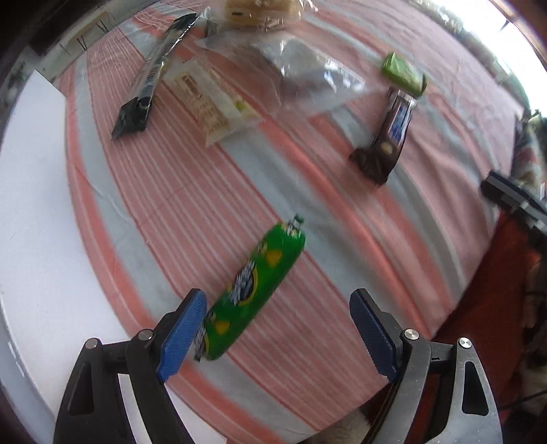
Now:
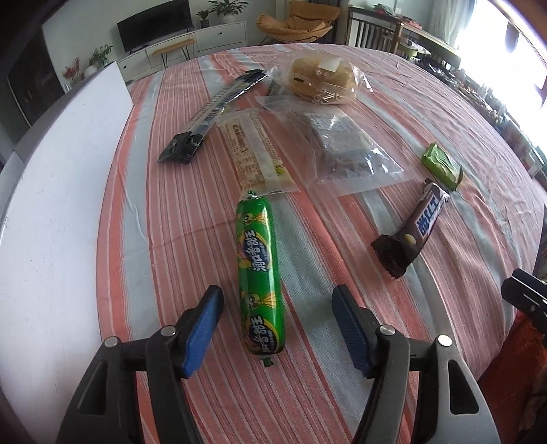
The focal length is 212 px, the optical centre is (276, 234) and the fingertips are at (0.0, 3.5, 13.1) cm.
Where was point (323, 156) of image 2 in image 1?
[283, 82]
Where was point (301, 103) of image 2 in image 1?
[245, 35]
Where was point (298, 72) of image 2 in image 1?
[235, 6]
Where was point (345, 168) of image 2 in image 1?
[307, 89]
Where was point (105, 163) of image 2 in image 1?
[59, 167]
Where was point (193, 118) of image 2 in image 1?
[133, 84]
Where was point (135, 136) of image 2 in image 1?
[79, 127]
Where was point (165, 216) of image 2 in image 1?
[140, 189]
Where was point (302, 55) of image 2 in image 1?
out of view
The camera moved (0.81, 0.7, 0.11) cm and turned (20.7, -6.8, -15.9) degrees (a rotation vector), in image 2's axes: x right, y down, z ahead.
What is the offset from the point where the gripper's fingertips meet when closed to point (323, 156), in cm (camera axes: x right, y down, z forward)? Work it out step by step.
Match in image 1: (283, 82)
Lens distortion: too large to triangulate
Estimated depth ≈ 15.0 cm
Right of the camera ≈ 3.6 cm
Down from the camera ≈ -5.9 cm
From the fingertips = (right, down, depth) − fingertips = (3.6, -5.9, 15.0) − (0.0, 3.5, 13.1) = (3.6, -9.4, 1.9) cm
If I closed now, would that point be between the fingertips? no
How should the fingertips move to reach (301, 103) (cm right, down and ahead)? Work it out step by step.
Match in image 1: (245, 35)
Lens distortion: too large to triangulate
Estimated depth ≈ 18.7 cm
Right of the camera ≈ 2.6 cm
Down from the camera ≈ -13.5 cm
From the fingertips = (right, down, depth) − fingertips = (2.6, -13.5, 18.7) − (0.0, 3.5, 13.1) = (2.6, -17.0, 5.6) cm
If I closed now, would that point be between the fingertips? no
